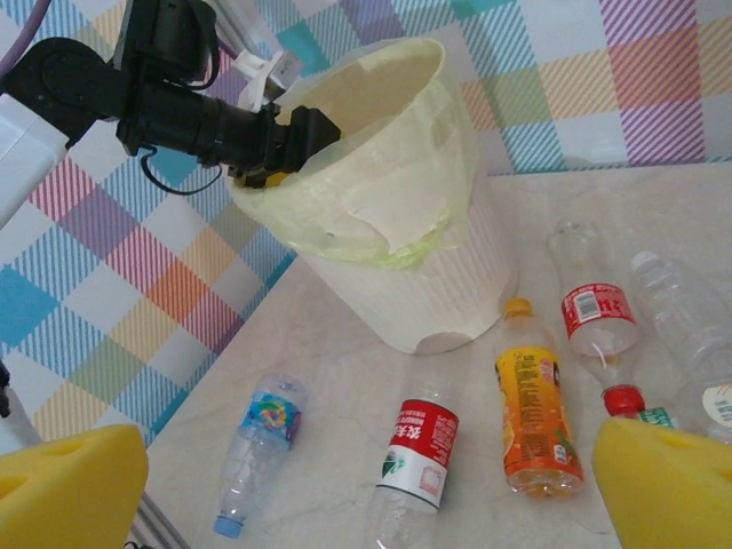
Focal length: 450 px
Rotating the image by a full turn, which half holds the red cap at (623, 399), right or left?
Right
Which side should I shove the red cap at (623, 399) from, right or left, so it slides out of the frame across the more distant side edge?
Right
